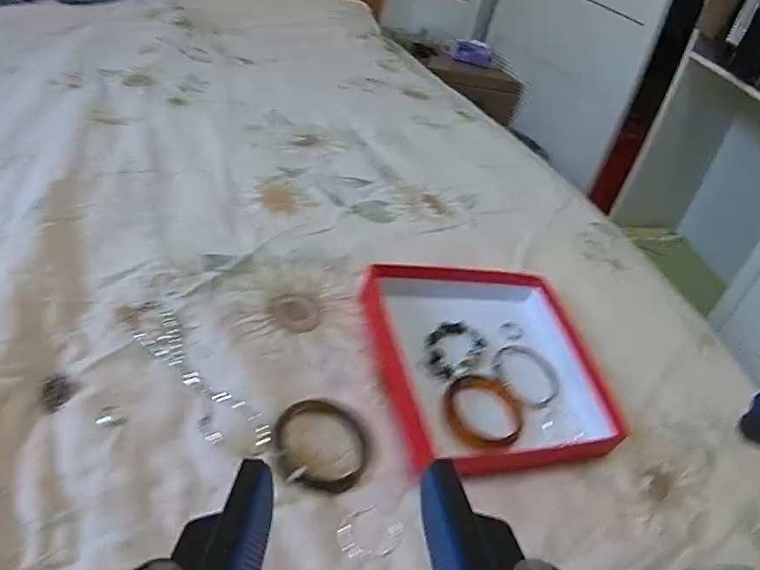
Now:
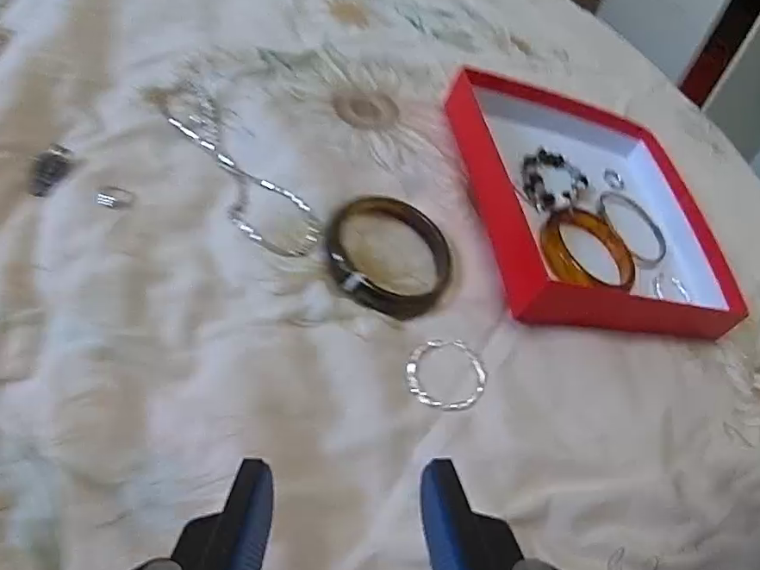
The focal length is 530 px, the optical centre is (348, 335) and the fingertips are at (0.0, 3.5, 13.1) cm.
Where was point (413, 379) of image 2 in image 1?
[345, 539]
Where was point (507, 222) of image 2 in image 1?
[408, 411]
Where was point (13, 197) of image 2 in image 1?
[31, 415]
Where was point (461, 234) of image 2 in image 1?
[377, 419]
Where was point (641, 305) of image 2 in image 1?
[524, 455]
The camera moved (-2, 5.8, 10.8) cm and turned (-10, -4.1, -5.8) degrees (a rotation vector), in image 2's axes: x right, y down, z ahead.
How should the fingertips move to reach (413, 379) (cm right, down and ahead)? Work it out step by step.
In image 1: (345, 539)
Lens distortion: too large to triangulate
Depth ≈ 25.7 cm
Right of the camera = (x - centre x) × depth / focal length = (413 - 348) × 25.7 / 530 = 3.2 cm
Down from the camera = (y - centre y) × depth / focal length = (379 - 335) × 25.7 / 530 = 2.1 cm
Offset = (right, down, depth) - fingertips = (3.2, 2.1, 25.7) - (0.0, 3.5, 13.1) = (3.2, -1.4, 12.6) cm
If I closed now, would that point be between the fingertips? no
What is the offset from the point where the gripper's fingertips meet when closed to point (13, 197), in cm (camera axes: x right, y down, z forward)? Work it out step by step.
In image 1: (31, 415)
Lens distortion: too large to triangulate
Depth ≈ 26.4 cm
Right of the camera ≈ -20.1 cm
Down from the camera ≈ -8.2 cm
Offset = (right, down, depth) - fingertips = (-20.1, -8.2, 26.4) - (0.0, 3.5, 13.1) = (-20.1, -11.7, 13.3) cm
If I closed now, would that point be between the fingertips? no
